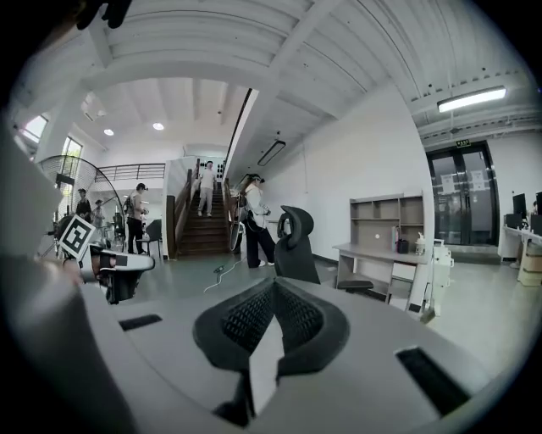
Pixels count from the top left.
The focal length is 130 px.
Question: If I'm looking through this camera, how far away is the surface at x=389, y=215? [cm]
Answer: Maybe 118cm.

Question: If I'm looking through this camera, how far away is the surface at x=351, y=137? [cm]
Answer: Maybe 155cm.

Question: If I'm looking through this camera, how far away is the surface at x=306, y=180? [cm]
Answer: Maybe 253cm.

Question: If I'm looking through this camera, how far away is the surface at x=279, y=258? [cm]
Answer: Maybe 39cm.

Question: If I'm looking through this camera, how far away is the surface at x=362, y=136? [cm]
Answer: Maybe 141cm.

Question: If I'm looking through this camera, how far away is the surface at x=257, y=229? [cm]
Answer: Maybe 200cm.

